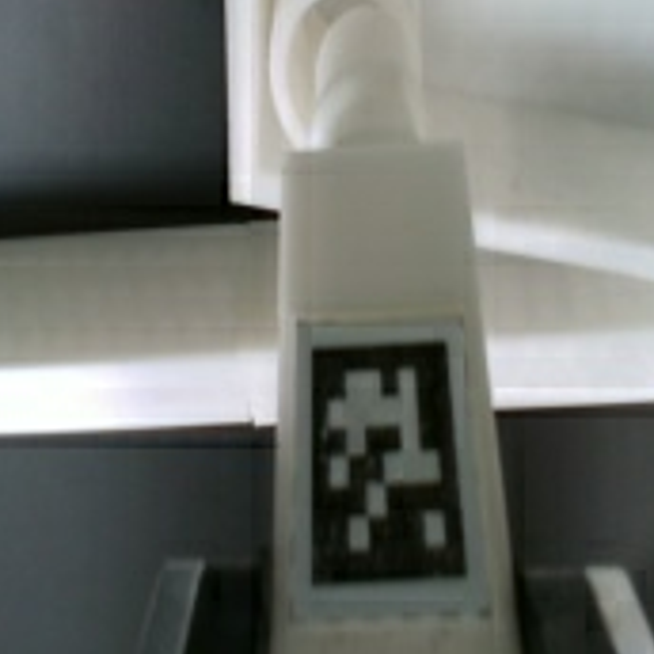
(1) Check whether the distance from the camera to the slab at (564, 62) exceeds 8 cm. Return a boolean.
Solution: true
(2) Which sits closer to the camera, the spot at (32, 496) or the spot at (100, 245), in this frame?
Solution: Of the spot at (32, 496) and the spot at (100, 245), the lower depth value goes to the spot at (100, 245).
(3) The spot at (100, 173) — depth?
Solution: The z-distance from the camera to the spot at (100, 173) is 18.6 cm.
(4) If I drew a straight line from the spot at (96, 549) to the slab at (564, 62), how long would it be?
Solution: A string stretched from the spot at (96, 549) to the slab at (564, 62) would measure 24.5 cm.
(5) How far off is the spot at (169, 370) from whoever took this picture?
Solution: Judging by eye, the spot at (169, 370) is 17.9 cm from the camera.
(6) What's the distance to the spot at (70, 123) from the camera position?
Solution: The spot at (70, 123) has a depth from the camera of 17.8 cm.
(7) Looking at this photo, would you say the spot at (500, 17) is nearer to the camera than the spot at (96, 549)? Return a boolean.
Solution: true
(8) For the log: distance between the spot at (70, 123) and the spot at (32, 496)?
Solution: The direct distance between the spot at (70, 123) and the spot at (32, 496) works out to 13.7 cm.
